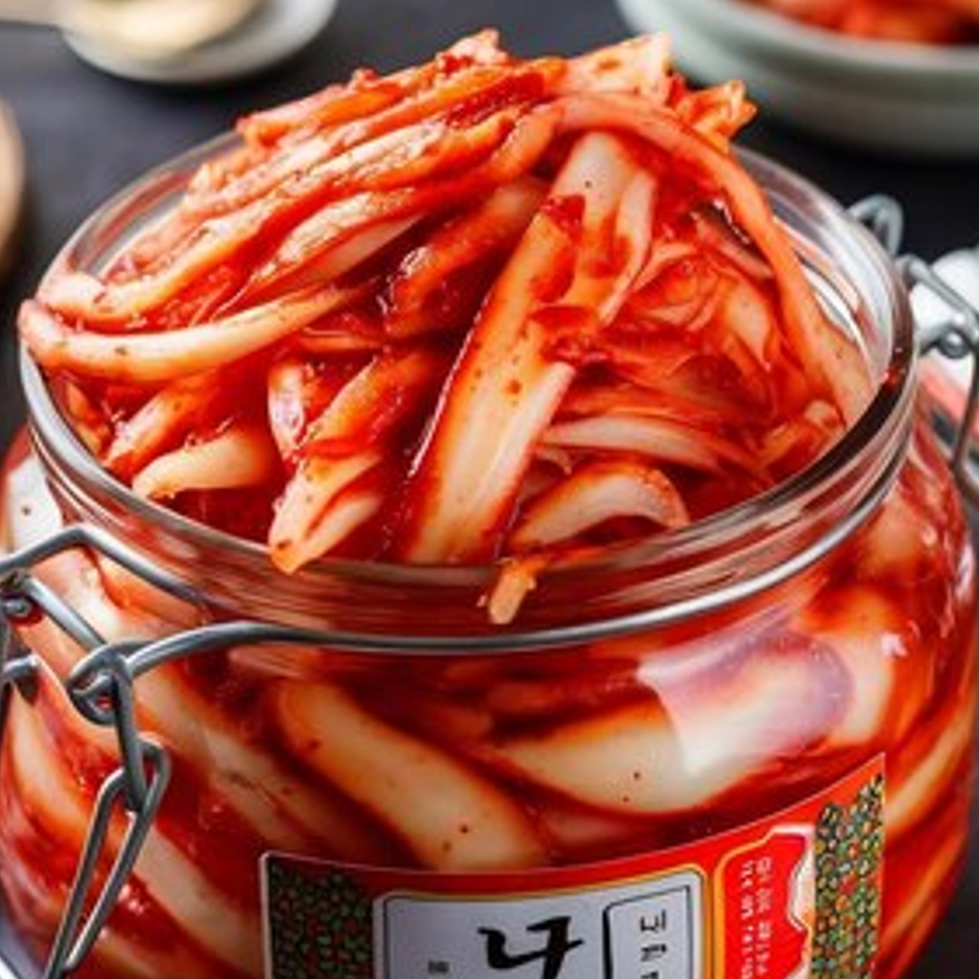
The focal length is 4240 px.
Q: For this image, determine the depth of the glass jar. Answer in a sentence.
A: It's about 48.3 cm away.
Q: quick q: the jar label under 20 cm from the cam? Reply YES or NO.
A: NO
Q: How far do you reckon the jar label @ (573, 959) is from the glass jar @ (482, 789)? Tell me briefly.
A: Somewhere around 2.5 cm.
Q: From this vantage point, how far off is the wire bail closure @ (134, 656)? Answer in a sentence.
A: That's 47.7 cm.
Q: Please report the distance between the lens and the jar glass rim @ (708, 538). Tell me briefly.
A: Somewhere near 47.6 cm.
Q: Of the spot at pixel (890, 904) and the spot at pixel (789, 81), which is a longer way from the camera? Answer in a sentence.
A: The spot at pixel (789, 81) sits farther back.
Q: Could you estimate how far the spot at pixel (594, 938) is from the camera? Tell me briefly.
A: 49.1 cm, roughly.
